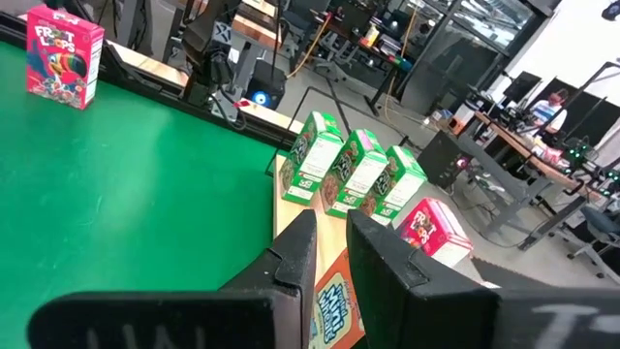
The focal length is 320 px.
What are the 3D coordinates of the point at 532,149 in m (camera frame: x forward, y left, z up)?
(2.837, -2.024, 0.208)

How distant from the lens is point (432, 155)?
11.552ft

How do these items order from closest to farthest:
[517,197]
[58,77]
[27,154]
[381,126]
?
[27,154]
[58,77]
[517,197]
[381,126]

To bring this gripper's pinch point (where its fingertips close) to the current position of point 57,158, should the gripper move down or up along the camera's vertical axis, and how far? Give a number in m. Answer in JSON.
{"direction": "up", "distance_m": 0.036}

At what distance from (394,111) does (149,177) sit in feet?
15.581

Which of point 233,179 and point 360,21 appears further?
point 360,21

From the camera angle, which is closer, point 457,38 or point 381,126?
point 381,126

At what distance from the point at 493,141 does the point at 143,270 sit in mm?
3864

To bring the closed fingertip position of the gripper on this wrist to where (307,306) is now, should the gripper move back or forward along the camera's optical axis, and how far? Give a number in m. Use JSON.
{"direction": "back", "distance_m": 0.032}

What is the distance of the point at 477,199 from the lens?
139.75 inches

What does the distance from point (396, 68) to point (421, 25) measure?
64.4cm

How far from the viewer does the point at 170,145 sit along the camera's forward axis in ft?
1.678

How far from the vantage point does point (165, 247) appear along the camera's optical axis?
36.4cm

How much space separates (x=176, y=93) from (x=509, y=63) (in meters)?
5.173

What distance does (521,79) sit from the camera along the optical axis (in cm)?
353.4

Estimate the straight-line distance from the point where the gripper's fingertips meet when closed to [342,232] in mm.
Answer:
375

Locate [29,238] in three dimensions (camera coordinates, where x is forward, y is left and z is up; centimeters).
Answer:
(30.1, 26.8, -6.4)

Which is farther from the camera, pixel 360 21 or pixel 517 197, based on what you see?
pixel 360 21

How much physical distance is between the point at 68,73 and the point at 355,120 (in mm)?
3413

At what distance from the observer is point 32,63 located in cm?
43.0

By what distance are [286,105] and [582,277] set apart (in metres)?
3.466

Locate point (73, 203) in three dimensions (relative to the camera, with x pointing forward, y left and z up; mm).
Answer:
(352, 264, -34)

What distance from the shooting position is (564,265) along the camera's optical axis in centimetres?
325.9

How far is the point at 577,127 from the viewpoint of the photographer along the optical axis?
3304 millimetres

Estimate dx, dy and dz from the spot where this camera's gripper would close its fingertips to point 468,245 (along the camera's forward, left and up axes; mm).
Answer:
(249, -171, -64)

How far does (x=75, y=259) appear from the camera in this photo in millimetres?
306

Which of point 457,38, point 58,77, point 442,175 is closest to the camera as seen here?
point 58,77
